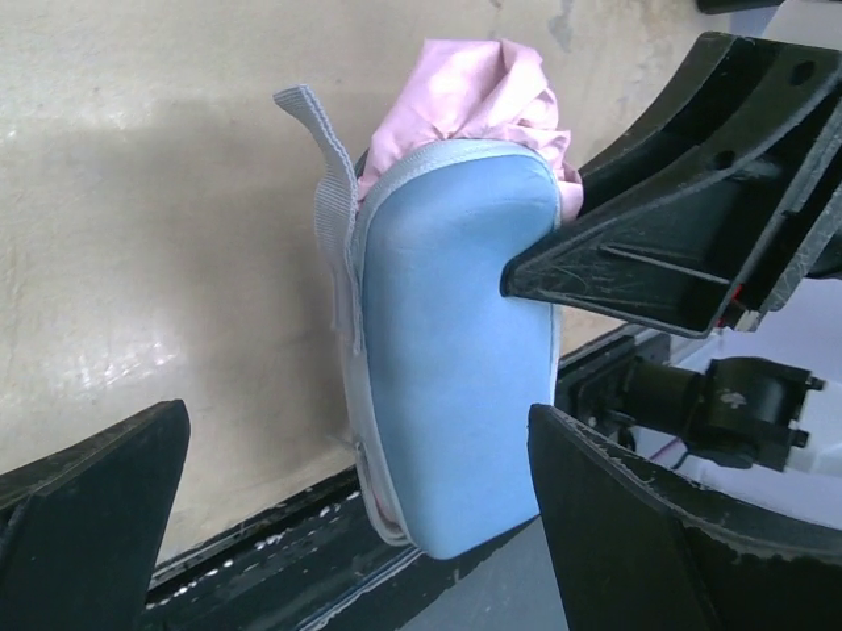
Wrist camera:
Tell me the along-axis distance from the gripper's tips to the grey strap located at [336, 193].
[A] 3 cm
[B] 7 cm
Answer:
B
